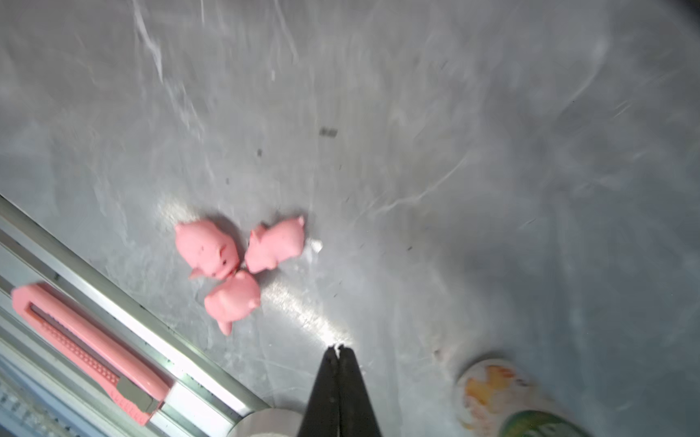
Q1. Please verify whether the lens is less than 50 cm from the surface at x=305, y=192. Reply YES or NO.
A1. YES

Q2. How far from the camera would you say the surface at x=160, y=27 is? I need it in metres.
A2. 0.200 m

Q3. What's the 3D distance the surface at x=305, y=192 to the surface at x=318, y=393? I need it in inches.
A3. 6.2 in

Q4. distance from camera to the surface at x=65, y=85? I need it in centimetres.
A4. 20.1 cm

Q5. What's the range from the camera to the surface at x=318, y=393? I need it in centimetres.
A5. 7.4 cm

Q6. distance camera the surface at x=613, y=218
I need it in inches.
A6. 8.9 in

